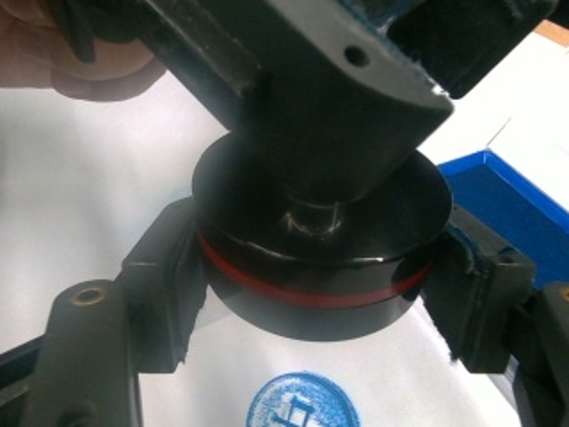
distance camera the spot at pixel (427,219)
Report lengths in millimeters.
74 millimeters
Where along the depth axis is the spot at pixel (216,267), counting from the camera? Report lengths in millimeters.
77 millimeters
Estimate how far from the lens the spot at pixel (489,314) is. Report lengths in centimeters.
7.1 centimeters
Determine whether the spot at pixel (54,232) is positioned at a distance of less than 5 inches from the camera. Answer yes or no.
No
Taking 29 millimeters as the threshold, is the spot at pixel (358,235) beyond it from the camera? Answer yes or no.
Yes
